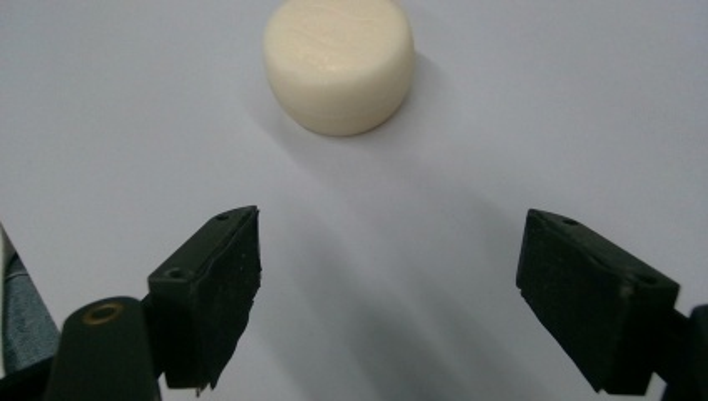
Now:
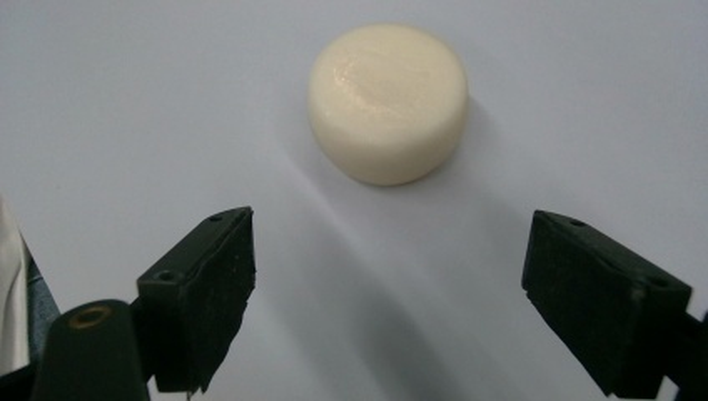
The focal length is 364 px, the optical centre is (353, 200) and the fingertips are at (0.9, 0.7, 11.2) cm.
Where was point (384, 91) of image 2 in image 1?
[332, 38]
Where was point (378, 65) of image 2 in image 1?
[325, 19]
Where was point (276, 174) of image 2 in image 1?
[241, 137]
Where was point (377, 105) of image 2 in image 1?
[325, 51]
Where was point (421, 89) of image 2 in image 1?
[366, 34]
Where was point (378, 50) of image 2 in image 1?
[325, 7]
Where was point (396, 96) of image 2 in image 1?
[343, 42]
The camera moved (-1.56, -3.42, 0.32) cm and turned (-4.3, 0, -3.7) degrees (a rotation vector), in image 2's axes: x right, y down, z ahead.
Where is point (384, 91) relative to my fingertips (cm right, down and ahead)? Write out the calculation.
In image 1: (332, 38)
Lens distortion: small
With the camera's turn undone = (332, 38) rotated by (4.3, 0, 3.7) degrees = (343, 3)
Disparity in y = 3 − 91 = -88 px
Pixels from centre = 3 − 200 = -197 px
Depth = (focal length × move down − pixels from centre × move ahead) / disparity = (364 × (-3.42) − (-197) × 0.32) / (-88) = (-1244.88 − (-63.04)) / (-88) = -1181.84 / (-88) = 13.4 cm
Right of the camera = (x − centre x) × depth / focal length = (384 − 353) × 13.4 / 364 = 1.1 cm
Down from the camera = (y − centre y) × depth / focal length = (91 − 200) × 13.4 / 364 = -4.0 cm
From the fingertips = (right, down, depth) − fingertips = (1.1, -4.0, 13.4) − (0.9, 0.7, 11.2) = (0.2, -4.7, 2.2) cm
Is that point where the fingertips would close? no
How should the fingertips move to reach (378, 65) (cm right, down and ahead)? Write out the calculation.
In image 1: (325, 19)
Lens distortion: small
With the camera's turn undone = (325, 19) rotated by (4.3, 0, 3.7) degrees = (337, -18)
Disparity in y = -18 − 65 = -83 px
Pixels from centre = -18 − 200 = -218 px
Depth = (focal length × move down − pixels from centre × move ahead) / disparity = (364 × (-3.42) − (-218) × 0.32) / (-83) = (-1244.88 − (-69.76)) / (-83) = -1175.12 / (-83) = 14.2 cm
Right of the camera = (x − centre x) × depth / focal length = (378 − 353) × 14.2 / 364 = 1.0 cm
Down from the camera = (y − centre y) × depth / focal length = (65 − 200) × 14.2 / 364 = -5.3 cm
From the fingertips = (right, down, depth) − fingertips = (1.0, -5.3, 14.2) − (0.9, 0.7, 11.2) = (0.1, -6.0, 3.0) cm
Is that point where the fingertips would close? no
